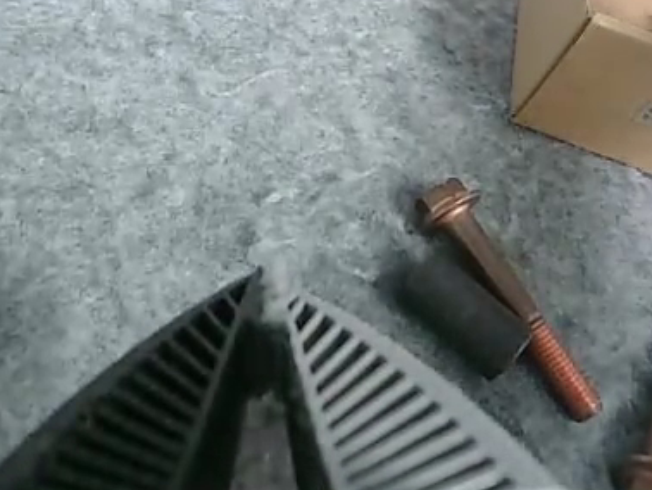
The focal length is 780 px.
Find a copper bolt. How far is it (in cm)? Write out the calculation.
Location: (444, 207)
Opposite edges: (433, 188), (601, 403)
Apparent size = √((601 − 433)² + (403 − 188)²) = 273 px
True size ≈ 7.3 cm
Depth = focal length × true size / apparent size = 780 × 7.3 / 273 = 20.9 cm
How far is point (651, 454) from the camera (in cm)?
20.1
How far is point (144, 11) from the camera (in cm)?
25.2
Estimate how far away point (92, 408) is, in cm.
9.7
